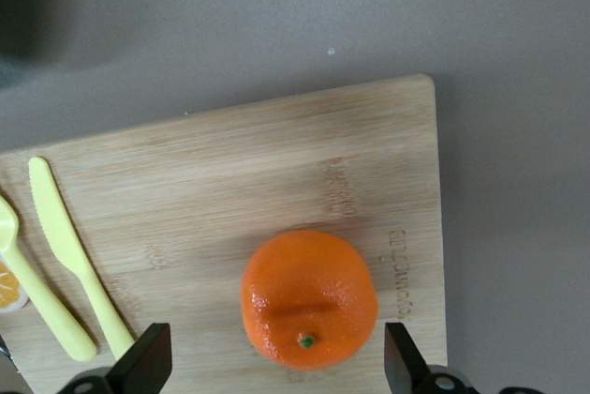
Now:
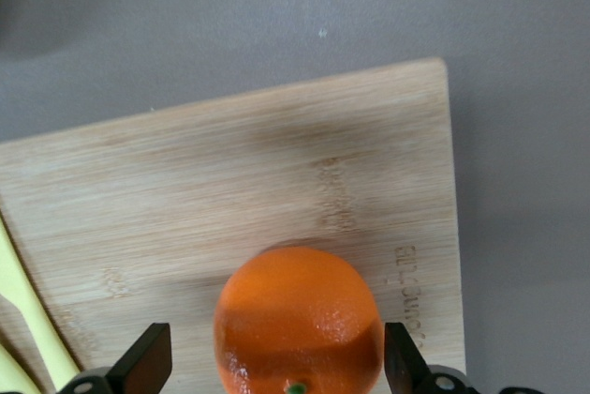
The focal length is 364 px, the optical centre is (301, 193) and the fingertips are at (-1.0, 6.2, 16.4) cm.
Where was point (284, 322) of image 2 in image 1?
[298, 289]
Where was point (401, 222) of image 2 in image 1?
[394, 211]
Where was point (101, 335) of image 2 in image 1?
[143, 299]
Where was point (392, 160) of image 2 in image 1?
[388, 160]
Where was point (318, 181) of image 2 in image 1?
[326, 176]
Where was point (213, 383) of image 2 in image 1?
[235, 339]
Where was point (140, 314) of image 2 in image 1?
[175, 283]
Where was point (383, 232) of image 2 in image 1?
[379, 218]
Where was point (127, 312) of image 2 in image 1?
[165, 281]
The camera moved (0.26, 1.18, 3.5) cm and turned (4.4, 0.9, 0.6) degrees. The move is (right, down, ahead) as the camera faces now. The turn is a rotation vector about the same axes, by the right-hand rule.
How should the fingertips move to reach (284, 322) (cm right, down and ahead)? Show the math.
In image 1: (298, 289)
Lens distortion: small
Without the rotation = (298, 289) rotated by (-4.4, -0.9, -0.6) degrees = (293, 320)
Disparity in x = 293 - 284 = 9 px, too small to triangulate
Depth by eye ≈ 13.5 cm
Right of the camera = (x - centre x) * depth / focal length = (284 - 301) * 13.5 / 364 = -0.6 cm
Down from the camera = (y - centre y) * depth / focal length = (322 - 193) * 13.5 / 364 = 4.8 cm
From the fingertips = (right, down, depth) - fingertips = (-0.6, 4.8, 13.5) - (-1.0, 6.2, 16.4) = (0.4, -1.4, -2.9) cm
Between the fingers? maybe
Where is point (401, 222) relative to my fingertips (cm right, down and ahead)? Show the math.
In image 1: (394, 211)
Lens distortion: small
Without the rotation = (394, 211) rotated by (-4.4, -0.9, -0.6) degrees = (389, 238)
Disparity in y = 238 - 222 = 16 px
Pixels from centre = 238 - 193 = 45 px
Depth = (focal length * move down - pixels from centre * move ahead) / disparity = (364 * 1.18 - 45 * 3.5) / 16 = (429.52 - 157.5) / 16 = 272.02 / 16 = 17.0 cm
Right of the camera = (x - centre x) * depth / focal length = (401 - 301) * 17.0 / 364 = 4.7 cm
Down from the camera = (y - centre y) * depth / focal length = (222 - 193) * 17.0 / 364 = 1.4 cm
From the fingertips = (right, down, depth) - fingertips = (4.7, 1.4, 17.0) - (-1.0, 6.2, 16.4) = (5.7, -4.8, 0.6) cm
Between the fingers? no
